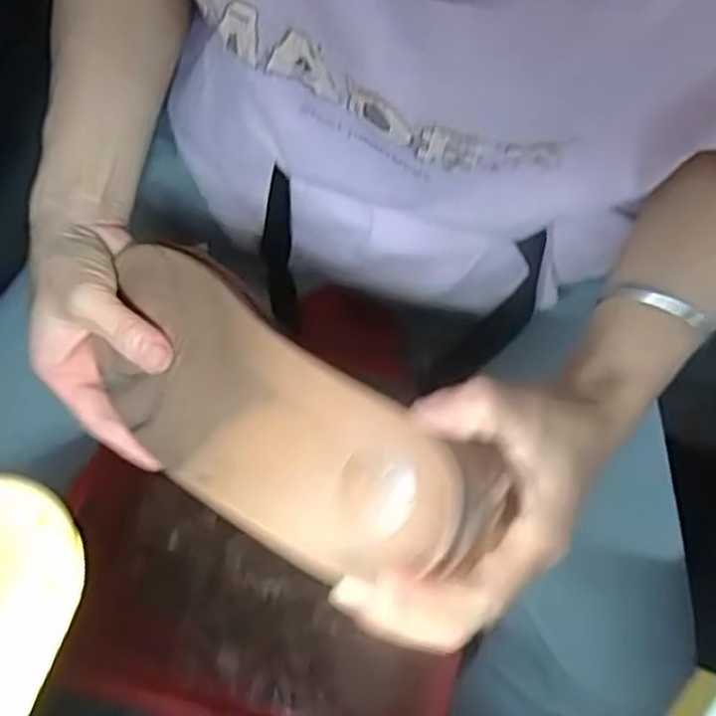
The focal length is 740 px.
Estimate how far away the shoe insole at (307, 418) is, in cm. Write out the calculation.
Edges: (116, 272), (501, 519)
True size ≈ 21.3 cm
Apparent size = sqrt((501 - 116)^2 + (519 - 272)^2) = 457 px
Depth = focal length * true size / apparent size = 740 * 21.3 / 457 = 34.5 cm
